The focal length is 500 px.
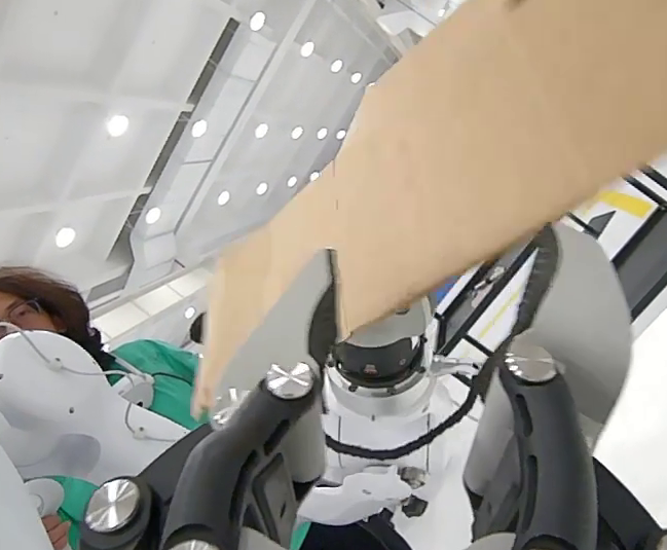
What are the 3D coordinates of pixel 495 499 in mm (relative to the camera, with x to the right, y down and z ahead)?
(26, 38, 82)

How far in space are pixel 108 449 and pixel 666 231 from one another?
1.466 m

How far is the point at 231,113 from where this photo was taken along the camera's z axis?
548.3cm

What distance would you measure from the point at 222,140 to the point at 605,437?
18.211 ft

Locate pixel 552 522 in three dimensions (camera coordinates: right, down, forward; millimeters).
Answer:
(28, 34, 64)

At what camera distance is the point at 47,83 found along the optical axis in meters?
3.811

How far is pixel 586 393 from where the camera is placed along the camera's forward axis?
0.289ft

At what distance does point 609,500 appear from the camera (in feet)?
0.249

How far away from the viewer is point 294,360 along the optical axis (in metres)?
0.100

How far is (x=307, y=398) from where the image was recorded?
90 millimetres

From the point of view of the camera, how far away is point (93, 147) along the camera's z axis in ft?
14.637

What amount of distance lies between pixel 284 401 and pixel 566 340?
0.181ft

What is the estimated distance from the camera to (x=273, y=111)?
595.5 cm

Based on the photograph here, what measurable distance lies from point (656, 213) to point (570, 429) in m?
1.694

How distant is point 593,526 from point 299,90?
645.5cm

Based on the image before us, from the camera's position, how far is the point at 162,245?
5.722 m

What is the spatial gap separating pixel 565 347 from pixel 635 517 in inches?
1.21

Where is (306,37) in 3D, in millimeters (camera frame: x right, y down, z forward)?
(-410, -2718, 5759)
